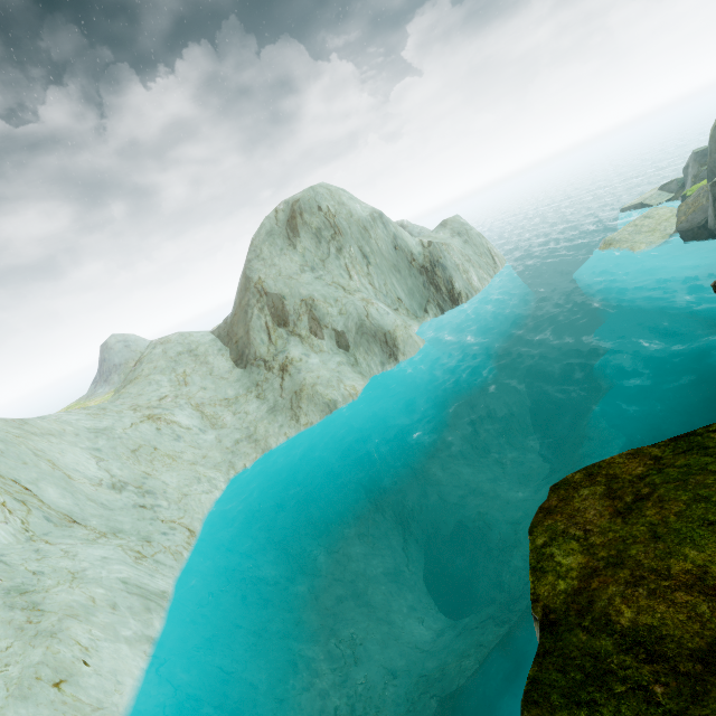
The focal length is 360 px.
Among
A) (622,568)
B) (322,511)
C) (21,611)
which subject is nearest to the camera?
(622,568)

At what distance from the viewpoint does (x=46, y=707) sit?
8.70 metres

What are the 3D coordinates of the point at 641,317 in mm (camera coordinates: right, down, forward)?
(18938, -2727, 23906)

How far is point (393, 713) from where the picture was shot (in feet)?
38.3

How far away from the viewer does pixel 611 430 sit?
16500 mm

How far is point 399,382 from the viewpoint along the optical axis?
22.9 metres

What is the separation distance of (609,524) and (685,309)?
84.8ft

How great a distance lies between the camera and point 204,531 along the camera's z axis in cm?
1578

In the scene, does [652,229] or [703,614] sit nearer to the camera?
[703,614]

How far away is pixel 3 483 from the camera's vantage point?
12.2m

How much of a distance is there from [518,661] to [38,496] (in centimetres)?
1660

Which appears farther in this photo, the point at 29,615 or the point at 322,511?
the point at 322,511

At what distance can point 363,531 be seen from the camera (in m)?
18.3

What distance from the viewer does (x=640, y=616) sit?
2791mm

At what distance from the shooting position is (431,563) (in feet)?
59.1

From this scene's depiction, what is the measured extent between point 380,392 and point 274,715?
15.0m

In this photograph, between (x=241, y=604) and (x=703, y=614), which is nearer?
(x=703, y=614)

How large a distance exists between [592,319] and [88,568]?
120 feet

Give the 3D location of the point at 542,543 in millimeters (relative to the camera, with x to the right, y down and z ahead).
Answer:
(2096, 2109, 4078)

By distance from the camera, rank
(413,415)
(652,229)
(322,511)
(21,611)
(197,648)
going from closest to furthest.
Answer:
(21,611)
(197,648)
(322,511)
(413,415)
(652,229)

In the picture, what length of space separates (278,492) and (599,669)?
1808cm

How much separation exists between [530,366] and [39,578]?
3109cm

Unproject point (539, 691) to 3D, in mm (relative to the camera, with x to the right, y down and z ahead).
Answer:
(1340, 2461, 2639)
